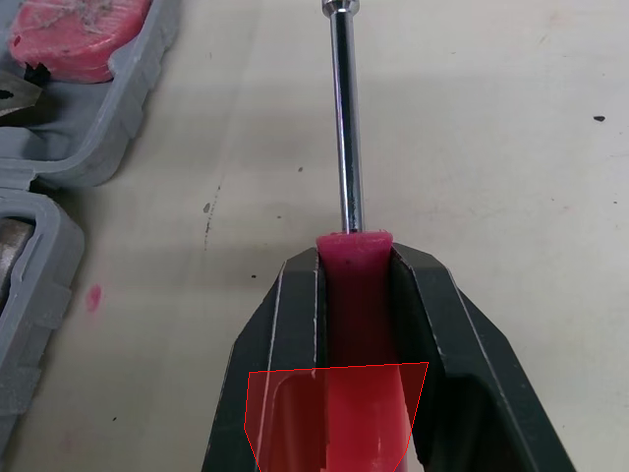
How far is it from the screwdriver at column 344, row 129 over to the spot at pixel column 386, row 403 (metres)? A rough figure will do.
0.07 m

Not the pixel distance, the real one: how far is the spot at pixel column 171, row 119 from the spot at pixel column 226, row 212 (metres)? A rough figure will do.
0.05 m

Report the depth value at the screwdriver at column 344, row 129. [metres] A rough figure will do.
0.10 m

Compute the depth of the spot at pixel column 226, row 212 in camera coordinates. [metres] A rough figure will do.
0.14 m

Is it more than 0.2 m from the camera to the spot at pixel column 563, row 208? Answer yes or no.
No

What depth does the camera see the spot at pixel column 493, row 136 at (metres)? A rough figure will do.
0.15 m

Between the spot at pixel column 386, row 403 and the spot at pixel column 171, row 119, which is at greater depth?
The spot at pixel column 171, row 119

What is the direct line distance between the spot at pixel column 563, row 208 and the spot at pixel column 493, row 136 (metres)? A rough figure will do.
0.04 m

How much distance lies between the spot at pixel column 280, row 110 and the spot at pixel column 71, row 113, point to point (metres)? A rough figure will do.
0.09 m

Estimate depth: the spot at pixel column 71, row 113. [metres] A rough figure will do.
0.16 m

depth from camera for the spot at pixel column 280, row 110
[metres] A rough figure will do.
0.16 m

